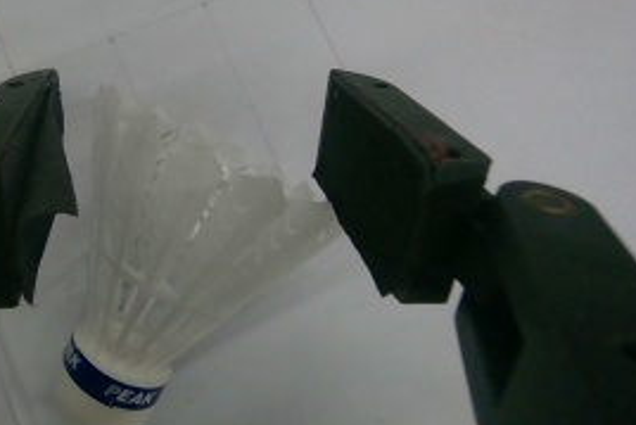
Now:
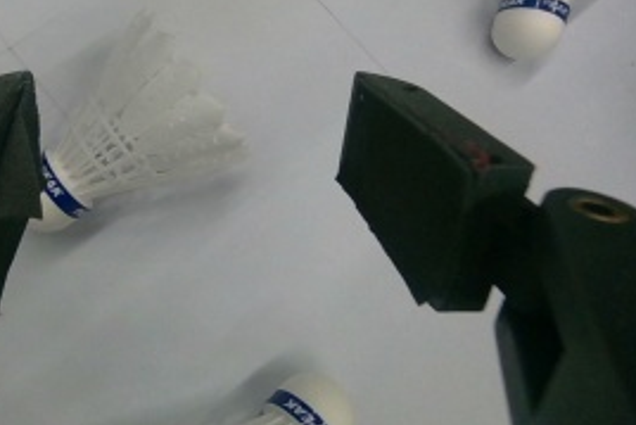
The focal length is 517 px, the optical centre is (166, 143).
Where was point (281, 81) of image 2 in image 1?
[628, 103]
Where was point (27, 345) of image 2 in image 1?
[243, 348]
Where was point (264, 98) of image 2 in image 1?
[600, 119]
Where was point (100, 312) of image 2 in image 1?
[338, 334]
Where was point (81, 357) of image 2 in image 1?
[304, 382]
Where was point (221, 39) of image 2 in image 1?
[560, 26]
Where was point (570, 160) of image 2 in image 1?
out of view
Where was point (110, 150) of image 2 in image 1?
hidden
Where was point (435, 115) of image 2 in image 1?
on the gripper
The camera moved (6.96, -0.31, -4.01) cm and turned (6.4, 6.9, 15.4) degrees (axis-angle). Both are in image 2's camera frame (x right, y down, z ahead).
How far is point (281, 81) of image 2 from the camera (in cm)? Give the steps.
Same point in image 1: (628, 103)
Lens distortion: small
Corrected for the turn = (628, 103) rotated by (-6.4, -6.9, -15.4) degrees = (505, 60)
Disparity in x = 505 - 281 = 224 px
Pixels from centre = 505 - 166 = 339 px
Depth = (focal length * move right - pixels from centre * move ahead) / disparity = (517 * 6.96 - 339 * (-4.01)) / 224 = (3598.32 - (-1359.39)) / 224 = 4957.71 / 224 = 22.1 cm
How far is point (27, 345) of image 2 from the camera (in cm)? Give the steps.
Same point in image 1: (243, 348)
Lens distortion: small
Corrected for the turn = (243, 348) rotated by (-6.4, -6.9, -15.4) degrees = (244, 392)
Disparity in x = 244 - 27 = 217 px
Pixels from centre = 244 - 166 = 78 px
Depth = (focal length * move right - pixels from centre * move ahead) / disparity = (517 * 6.96 - 78 * (-4.01)) / 217 = (3598.32 - (-312.78)) / 217 = 3911.1 / 217 = 18.0 cm
